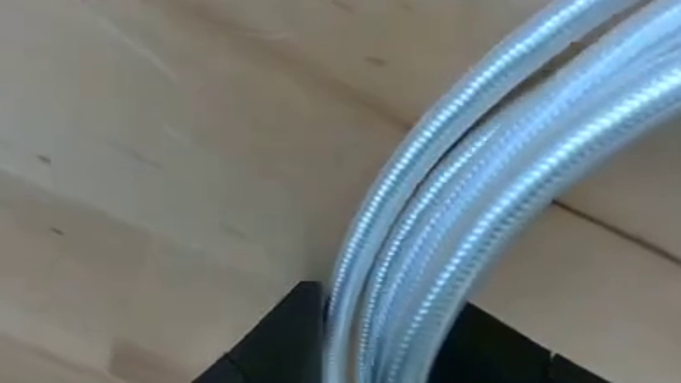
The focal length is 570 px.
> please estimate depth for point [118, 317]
10.7 cm.
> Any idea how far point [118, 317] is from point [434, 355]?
6.0 cm.
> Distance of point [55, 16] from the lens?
8.0 cm.
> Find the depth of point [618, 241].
8.9 cm.
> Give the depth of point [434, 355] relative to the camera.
8.6 cm.
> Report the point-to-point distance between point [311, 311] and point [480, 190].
3.2 cm.
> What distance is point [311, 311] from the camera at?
8.9 cm.
